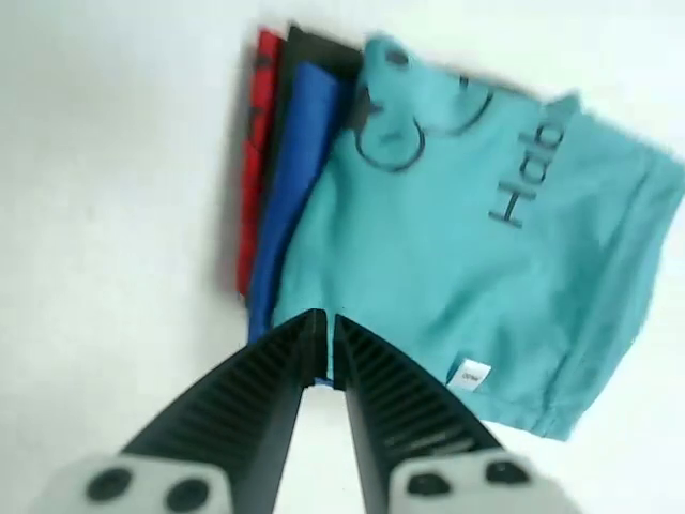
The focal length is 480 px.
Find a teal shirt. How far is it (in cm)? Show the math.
Pixel: (471, 246)
Endpoints: (320, 177), (649, 302)
Apparent size = sqrt((649 - 320)^2 + (302 - 177)^2) = 352 px
Physical size ≈ 16.8 cm
Depth = focal length * physical size / apparent size = 480 * 16.8 / 352 = 22.9 cm
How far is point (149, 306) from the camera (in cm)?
25.4
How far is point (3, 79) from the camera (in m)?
0.232
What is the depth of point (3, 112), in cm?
23.3
